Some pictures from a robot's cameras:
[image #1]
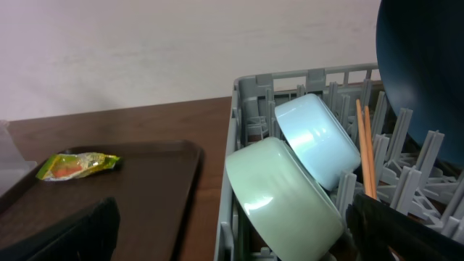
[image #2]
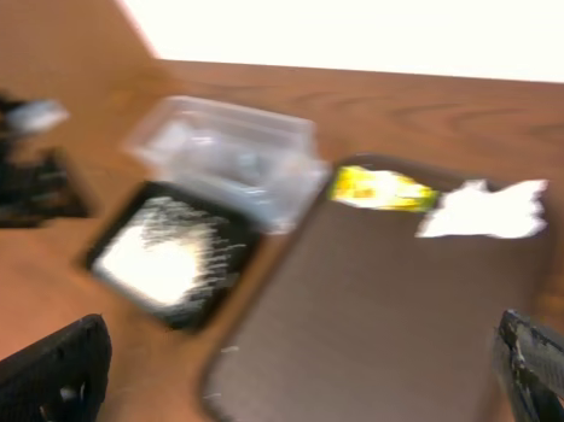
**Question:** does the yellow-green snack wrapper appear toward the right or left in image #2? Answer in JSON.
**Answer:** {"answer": "right"}

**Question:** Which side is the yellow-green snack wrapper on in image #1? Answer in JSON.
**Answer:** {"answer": "left"}

